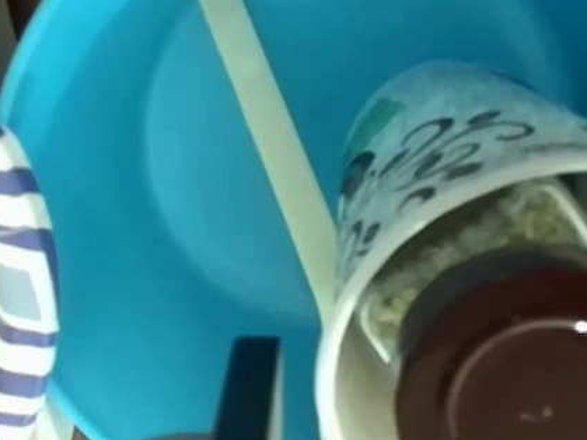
- pixel of the brown lid: [547, 402]
- the patterned paper cup @ [461, 150] depth from viewpoint (centimetres): 19
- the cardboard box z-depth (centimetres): Not visible
- point [38, 70] / point [125, 398] distance (centimetres): 9
